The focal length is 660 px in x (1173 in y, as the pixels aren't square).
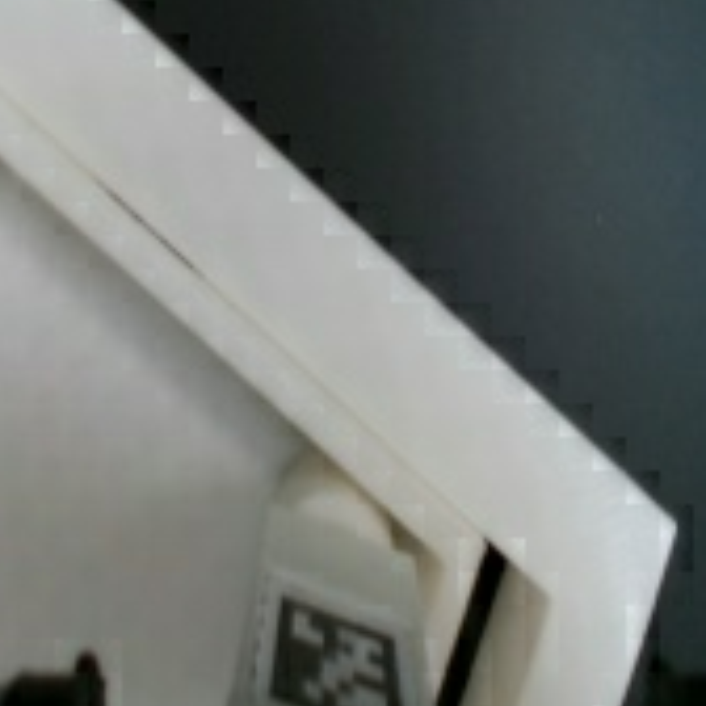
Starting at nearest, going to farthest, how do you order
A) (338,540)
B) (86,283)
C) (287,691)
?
(287,691) → (338,540) → (86,283)

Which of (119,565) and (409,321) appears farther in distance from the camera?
(119,565)

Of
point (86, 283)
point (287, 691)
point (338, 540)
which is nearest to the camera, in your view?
point (287, 691)

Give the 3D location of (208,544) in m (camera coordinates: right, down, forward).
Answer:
(-0.037, 0.028, 0.169)

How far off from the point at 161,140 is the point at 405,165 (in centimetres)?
6.0

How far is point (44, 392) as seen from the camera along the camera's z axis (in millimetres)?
167

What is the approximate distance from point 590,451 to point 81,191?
0.370 feet

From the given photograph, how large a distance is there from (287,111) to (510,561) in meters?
0.080

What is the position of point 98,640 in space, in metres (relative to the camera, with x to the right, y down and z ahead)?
(-0.066, 0.042, 0.171)

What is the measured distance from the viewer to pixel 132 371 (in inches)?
6.55

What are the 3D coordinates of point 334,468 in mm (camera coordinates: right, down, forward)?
(-4, 15, 151)

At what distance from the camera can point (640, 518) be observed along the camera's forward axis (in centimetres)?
14.5

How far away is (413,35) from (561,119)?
0.124ft

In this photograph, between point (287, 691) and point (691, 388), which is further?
point (691, 388)

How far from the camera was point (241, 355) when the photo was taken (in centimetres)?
14.1

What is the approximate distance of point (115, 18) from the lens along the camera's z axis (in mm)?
137

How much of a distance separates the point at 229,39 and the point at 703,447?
0.435 feet

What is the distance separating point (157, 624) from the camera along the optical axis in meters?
0.171

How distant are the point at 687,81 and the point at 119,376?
0.478 ft

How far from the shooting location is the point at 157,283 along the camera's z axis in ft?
0.459

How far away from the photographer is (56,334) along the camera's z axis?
16.6 centimetres

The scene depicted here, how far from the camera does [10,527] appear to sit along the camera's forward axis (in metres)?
0.169

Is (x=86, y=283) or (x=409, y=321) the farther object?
(x=86, y=283)
